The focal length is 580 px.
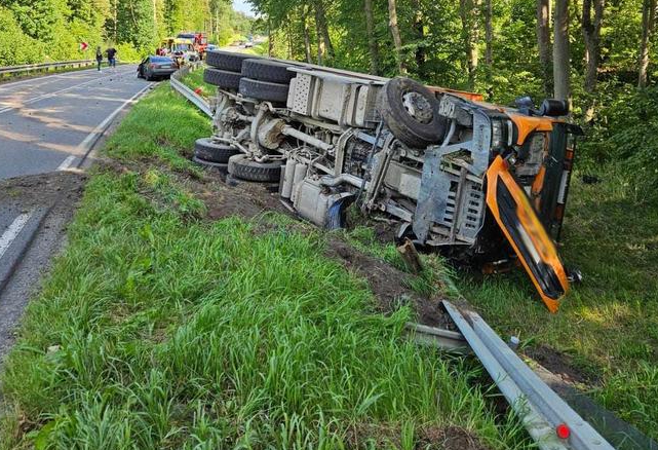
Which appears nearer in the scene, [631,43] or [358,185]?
[358,185]

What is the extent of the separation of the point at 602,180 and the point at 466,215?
6.12 m

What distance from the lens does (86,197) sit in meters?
6.22

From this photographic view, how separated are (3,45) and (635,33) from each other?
25.8m

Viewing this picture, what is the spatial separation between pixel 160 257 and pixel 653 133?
679 cm

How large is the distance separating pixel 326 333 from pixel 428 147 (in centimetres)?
322

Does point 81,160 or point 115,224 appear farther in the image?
point 81,160

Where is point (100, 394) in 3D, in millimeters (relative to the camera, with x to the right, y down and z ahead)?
(-1025, 756, 2604)

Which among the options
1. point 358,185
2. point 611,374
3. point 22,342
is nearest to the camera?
point 22,342

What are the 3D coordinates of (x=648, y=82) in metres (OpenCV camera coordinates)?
(7.93, -3.53, 14.43)

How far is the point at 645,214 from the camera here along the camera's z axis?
28.7ft

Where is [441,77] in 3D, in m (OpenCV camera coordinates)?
(3.28, -4.27, 16.88)

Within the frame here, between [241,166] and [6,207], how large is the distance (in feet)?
11.0

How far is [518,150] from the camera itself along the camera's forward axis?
18.8ft

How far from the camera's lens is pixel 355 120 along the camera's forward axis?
7.05m

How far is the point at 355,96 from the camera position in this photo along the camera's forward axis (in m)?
7.06

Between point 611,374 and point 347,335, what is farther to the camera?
point 611,374

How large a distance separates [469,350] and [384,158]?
307 centimetres

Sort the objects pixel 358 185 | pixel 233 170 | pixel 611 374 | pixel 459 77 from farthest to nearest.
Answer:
pixel 459 77 → pixel 233 170 → pixel 358 185 → pixel 611 374

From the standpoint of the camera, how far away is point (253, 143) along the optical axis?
29.6ft

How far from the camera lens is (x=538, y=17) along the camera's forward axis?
42.8 ft

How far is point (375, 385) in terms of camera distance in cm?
276

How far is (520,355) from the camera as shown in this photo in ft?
14.1
